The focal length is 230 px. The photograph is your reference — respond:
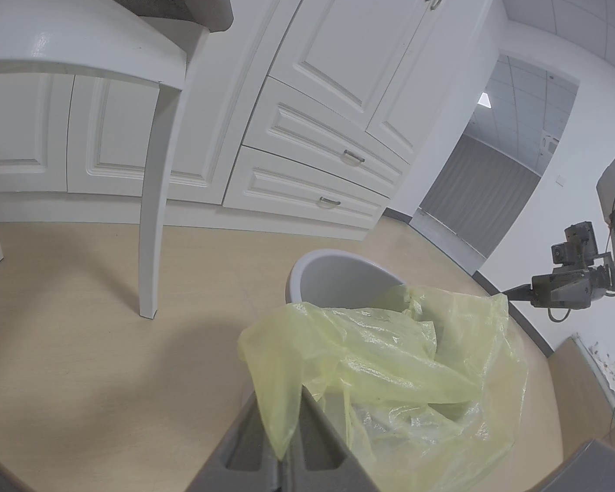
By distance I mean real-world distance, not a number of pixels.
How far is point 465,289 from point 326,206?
4.640 feet

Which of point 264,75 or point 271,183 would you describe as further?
point 271,183

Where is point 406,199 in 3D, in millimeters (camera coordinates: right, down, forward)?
(1067, -507, 2352)

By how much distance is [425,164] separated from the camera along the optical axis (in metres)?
2.220

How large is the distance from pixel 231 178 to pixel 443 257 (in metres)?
2.152

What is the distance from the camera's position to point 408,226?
246.0 centimetres

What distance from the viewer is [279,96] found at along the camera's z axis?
51.5 centimetres

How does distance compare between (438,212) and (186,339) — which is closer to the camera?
(186,339)

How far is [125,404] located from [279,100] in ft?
2.247

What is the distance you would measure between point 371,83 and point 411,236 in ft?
5.340

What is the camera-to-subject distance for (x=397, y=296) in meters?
0.278

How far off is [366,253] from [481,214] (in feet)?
18.861

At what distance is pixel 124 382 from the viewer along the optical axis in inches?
8.52

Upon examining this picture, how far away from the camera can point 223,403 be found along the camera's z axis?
27.0 cm

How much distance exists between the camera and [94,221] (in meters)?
0.422

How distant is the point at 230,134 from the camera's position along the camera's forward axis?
51.2 centimetres

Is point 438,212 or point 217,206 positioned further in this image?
point 438,212

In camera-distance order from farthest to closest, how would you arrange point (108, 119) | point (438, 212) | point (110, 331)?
1. point (438, 212)
2. point (108, 119)
3. point (110, 331)

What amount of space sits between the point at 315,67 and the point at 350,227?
67.6 cm

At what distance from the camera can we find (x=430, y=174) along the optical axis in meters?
2.343

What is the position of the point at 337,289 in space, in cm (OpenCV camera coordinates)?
(4.1, 5.7, 30.0)

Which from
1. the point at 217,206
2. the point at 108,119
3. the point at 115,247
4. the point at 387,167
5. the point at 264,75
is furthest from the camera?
the point at 387,167

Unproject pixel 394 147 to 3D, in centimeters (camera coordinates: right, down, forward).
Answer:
(35.8, -40.2, 87.3)
